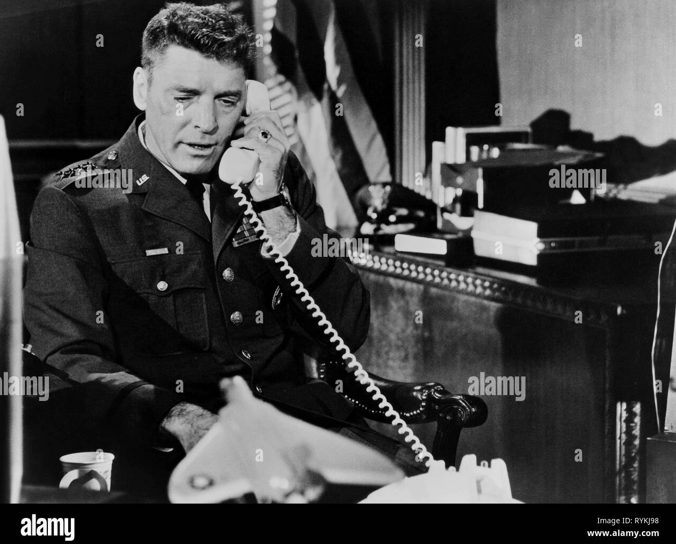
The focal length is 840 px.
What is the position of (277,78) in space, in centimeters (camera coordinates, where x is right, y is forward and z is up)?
(-19, 262, 60)

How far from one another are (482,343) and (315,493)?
0.70 metres

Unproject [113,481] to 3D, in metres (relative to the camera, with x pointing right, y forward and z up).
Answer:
(-0.68, 2.54, -0.63)

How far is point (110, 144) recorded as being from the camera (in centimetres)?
260

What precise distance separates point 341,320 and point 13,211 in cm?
107

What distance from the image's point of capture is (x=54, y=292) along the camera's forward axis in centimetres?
240

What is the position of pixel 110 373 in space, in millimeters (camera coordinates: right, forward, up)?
(-643, 2378, -286)

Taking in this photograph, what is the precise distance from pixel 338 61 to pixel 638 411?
4.75 ft

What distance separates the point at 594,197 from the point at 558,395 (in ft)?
2.08

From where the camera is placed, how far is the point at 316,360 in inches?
103

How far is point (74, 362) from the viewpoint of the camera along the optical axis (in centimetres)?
238

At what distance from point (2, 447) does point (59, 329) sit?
0.53 m

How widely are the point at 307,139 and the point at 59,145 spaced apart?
0.77 metres

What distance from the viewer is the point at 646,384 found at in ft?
8.62

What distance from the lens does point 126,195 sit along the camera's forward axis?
8.14 ft

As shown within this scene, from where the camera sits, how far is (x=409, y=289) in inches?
106

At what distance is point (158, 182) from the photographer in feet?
8.16

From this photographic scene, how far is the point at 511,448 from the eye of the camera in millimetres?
2656
